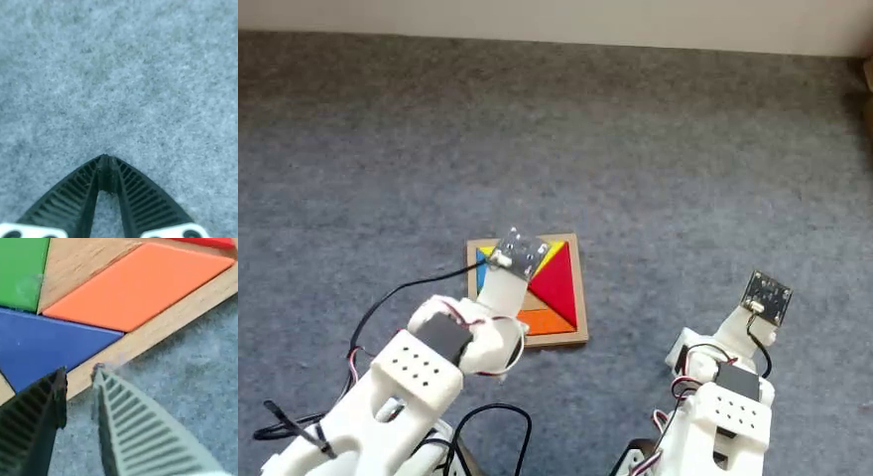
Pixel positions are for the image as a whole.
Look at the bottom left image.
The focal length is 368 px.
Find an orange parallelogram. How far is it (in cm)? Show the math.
Position in the image: (139, 285)
Opposite edges: (119, 258), (156, 314)
Apparent size = sqrt((156 - 119)^2 + (314 - 258)^2) = 67 px
Physical size: about 2.5 cm
Distance from the camera = focal length * physical size / apparent size = 368 * 2.5 / 67 = 13.7 cm
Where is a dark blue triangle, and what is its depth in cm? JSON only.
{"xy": [36, 343], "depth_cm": 14.4}
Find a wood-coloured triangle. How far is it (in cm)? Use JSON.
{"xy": [82, 255], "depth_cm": 13.9}
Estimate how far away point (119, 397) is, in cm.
10.8
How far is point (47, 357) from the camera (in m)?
0.14
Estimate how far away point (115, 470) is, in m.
0.08
